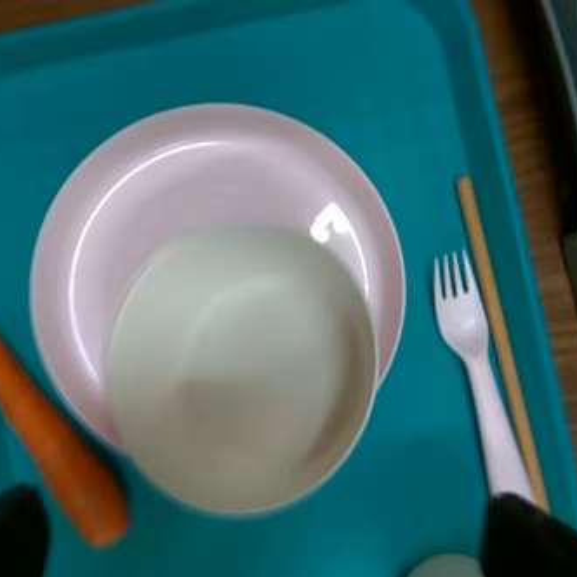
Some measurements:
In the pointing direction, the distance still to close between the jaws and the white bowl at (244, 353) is 168 mm.
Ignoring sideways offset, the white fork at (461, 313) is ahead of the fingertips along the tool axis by 197 mm.
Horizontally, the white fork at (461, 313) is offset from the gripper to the right.
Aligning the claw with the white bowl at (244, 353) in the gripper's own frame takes 11 mm to the left and 66 mm down.
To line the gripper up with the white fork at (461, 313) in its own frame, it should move 102 mm to the right and 59 mm down.
